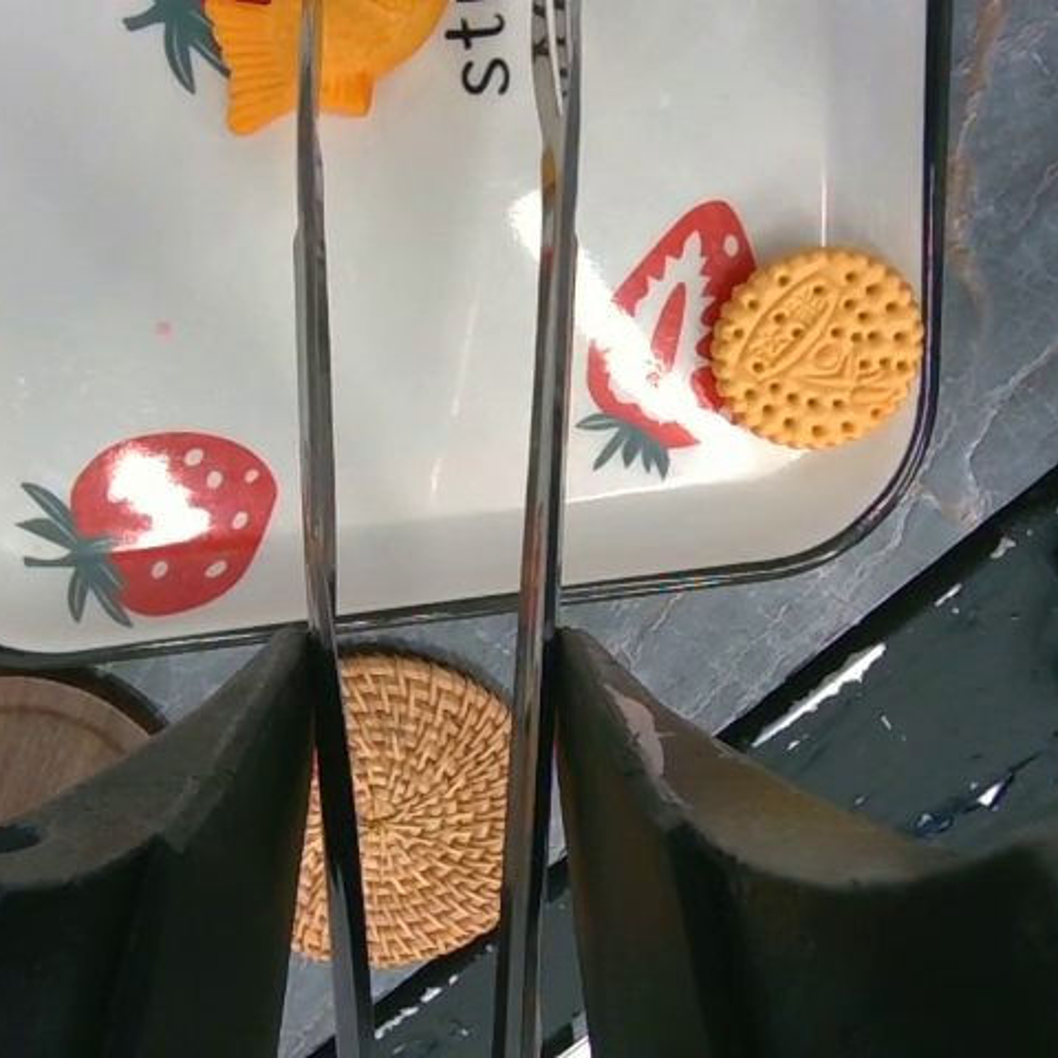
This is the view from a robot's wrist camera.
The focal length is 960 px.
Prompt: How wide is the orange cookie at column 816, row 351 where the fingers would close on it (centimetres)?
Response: around 4.7 centimetres

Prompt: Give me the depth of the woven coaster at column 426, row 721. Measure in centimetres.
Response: around 25.8 centimetres

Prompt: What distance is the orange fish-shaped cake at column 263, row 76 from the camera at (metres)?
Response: around 0.212 metres

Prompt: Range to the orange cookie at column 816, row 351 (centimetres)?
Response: around 22.5 centimetres

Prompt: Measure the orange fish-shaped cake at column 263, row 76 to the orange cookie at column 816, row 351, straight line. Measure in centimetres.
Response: around 14.2 centimetres

